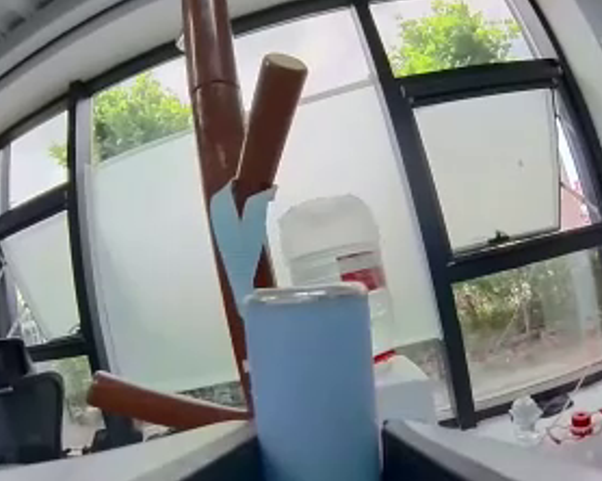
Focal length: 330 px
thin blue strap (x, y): (237, 230)
